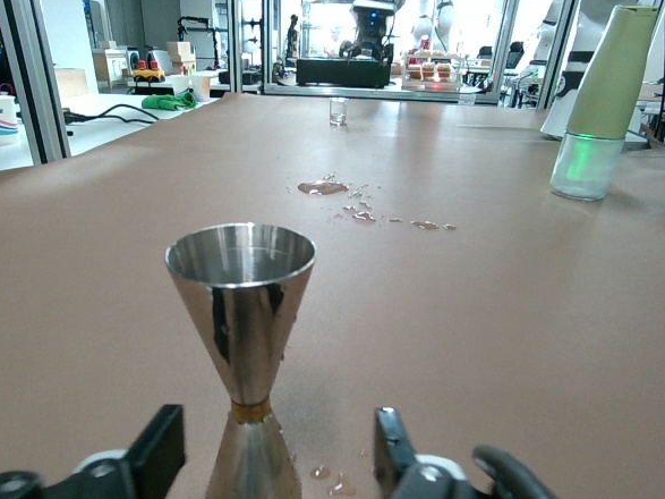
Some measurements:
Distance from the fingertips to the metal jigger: 6.7 centimeters.
